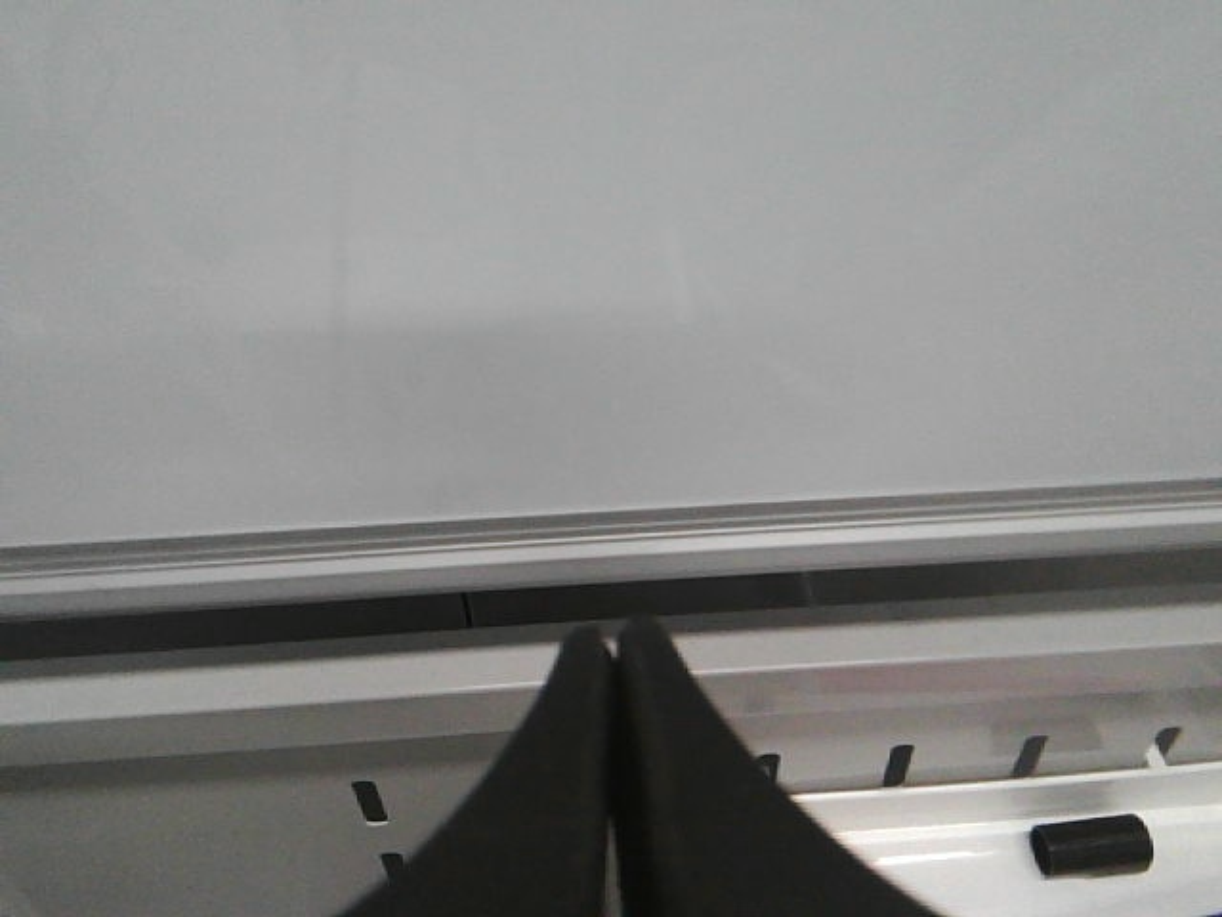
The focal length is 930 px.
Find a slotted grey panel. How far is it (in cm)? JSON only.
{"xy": [230, 801], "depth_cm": 29.3}
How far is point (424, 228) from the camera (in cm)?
23.4
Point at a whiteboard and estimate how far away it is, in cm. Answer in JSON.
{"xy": [611, 249], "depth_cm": 24.0}
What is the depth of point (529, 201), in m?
0.23
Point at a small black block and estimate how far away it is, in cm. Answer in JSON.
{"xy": [1093, 841], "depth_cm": 27.0}
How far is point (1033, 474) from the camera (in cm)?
26.4
